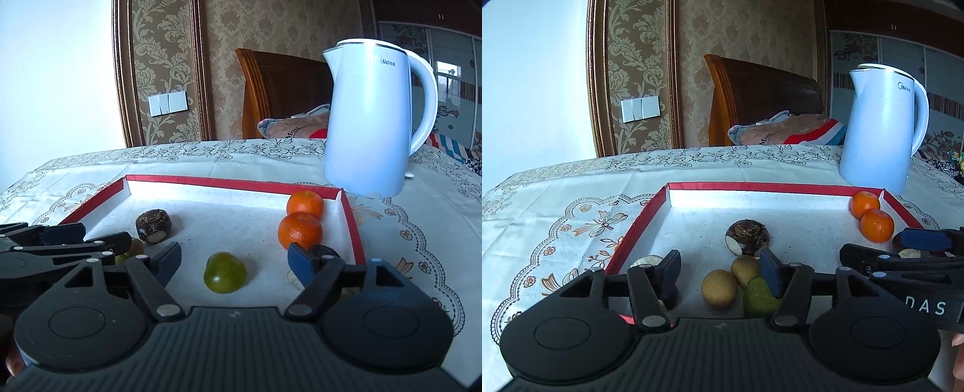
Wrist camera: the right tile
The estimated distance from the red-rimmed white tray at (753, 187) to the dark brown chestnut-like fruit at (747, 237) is 9.5 cm.
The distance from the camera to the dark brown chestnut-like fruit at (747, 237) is 20.7 cm.
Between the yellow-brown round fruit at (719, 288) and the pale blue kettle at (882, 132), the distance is 36.6 cm.
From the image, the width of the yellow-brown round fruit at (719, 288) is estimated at 2.9 cm.
